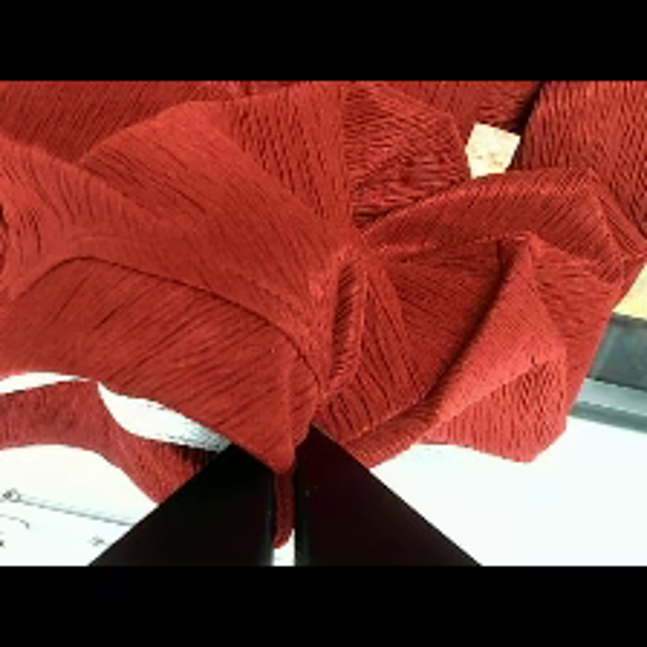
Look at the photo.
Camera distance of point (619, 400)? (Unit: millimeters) 317 mm.
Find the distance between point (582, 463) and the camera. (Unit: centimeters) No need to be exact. 34 cm.
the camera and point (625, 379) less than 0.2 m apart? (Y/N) N.
